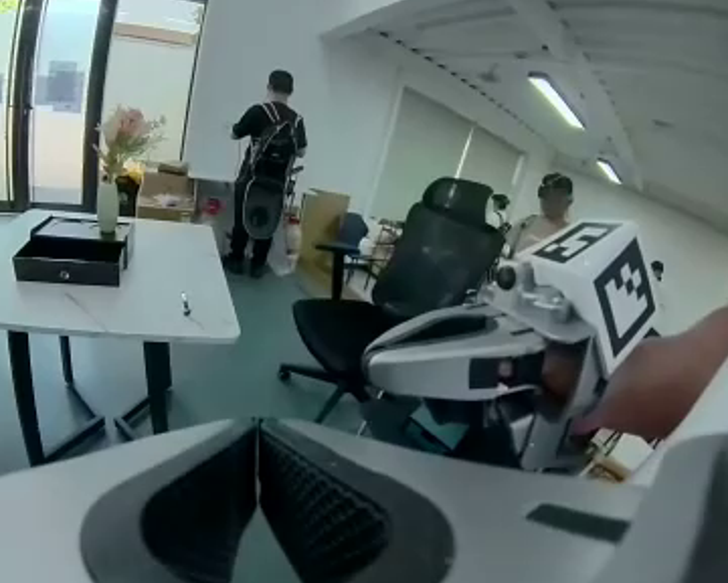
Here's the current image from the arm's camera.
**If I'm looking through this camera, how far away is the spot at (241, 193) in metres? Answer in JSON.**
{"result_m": 2.11}

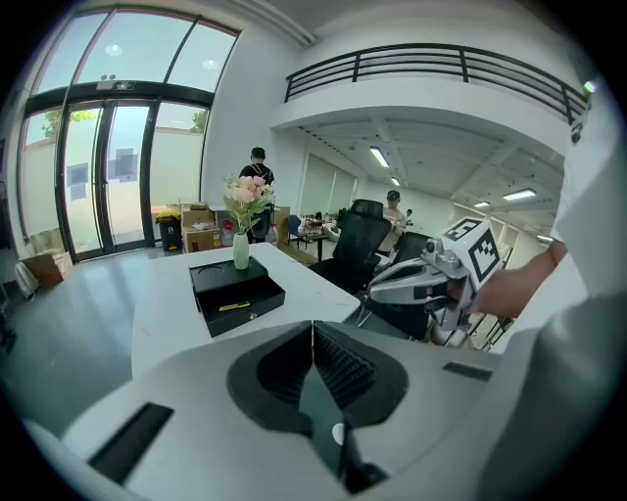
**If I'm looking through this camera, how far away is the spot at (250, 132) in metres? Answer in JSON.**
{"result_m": 2.26}

